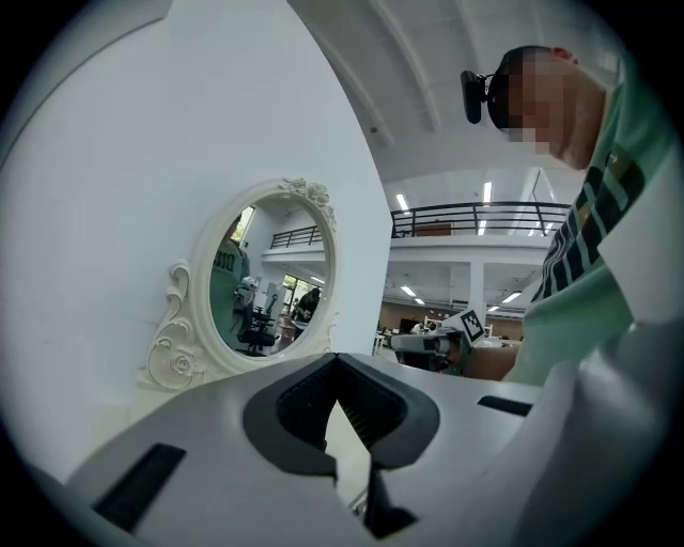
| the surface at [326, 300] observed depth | 0.674 m |
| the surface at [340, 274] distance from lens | 0.717 m |
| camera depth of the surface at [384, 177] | 4.530 m |
